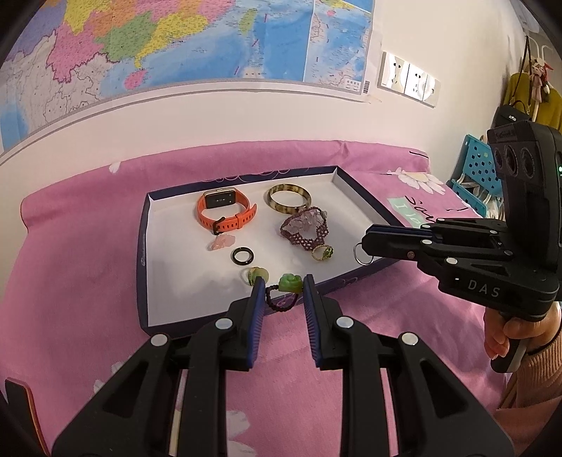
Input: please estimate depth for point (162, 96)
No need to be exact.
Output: The depth is 25 cm.
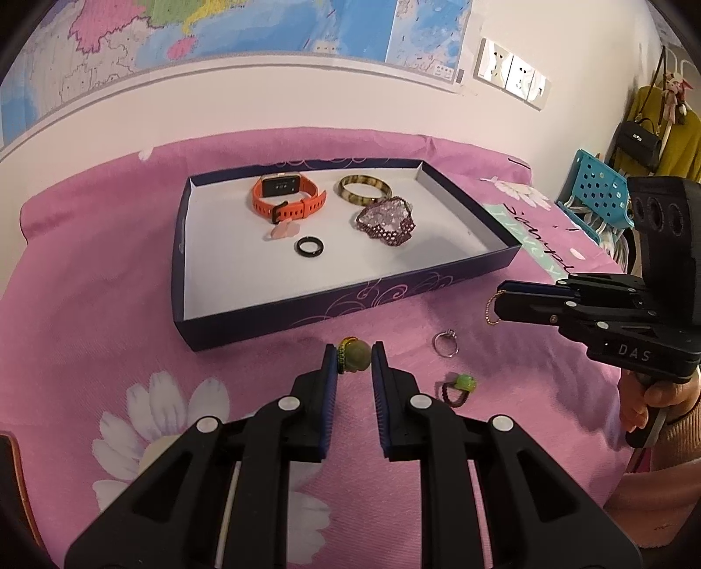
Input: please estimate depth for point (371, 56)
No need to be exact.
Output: The depth is 28 cm.
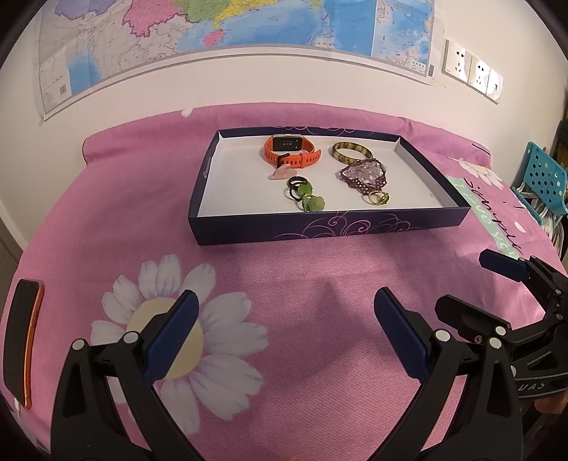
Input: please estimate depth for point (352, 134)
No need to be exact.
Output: The depth is 31 cm.
